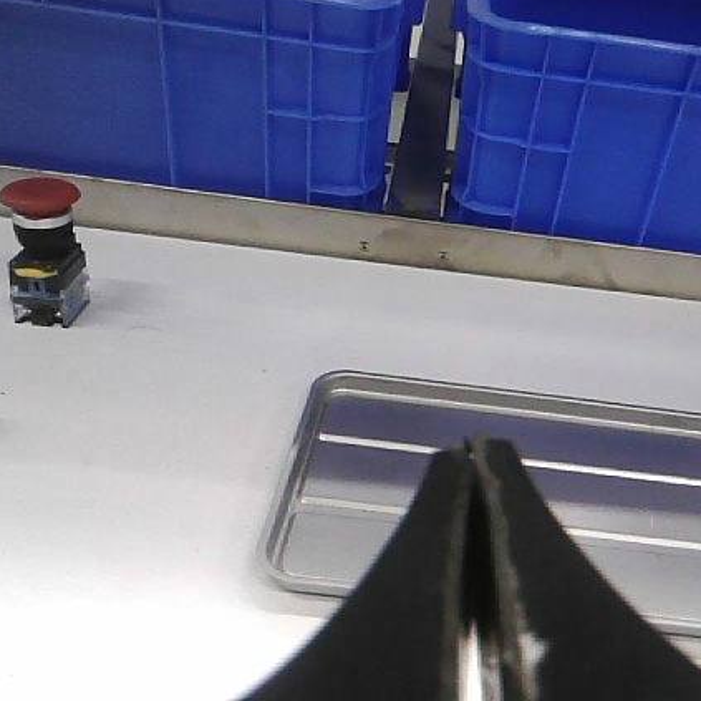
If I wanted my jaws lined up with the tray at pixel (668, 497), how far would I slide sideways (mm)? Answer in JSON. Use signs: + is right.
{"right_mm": 96}
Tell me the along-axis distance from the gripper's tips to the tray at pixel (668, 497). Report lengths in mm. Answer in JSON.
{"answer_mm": 237}
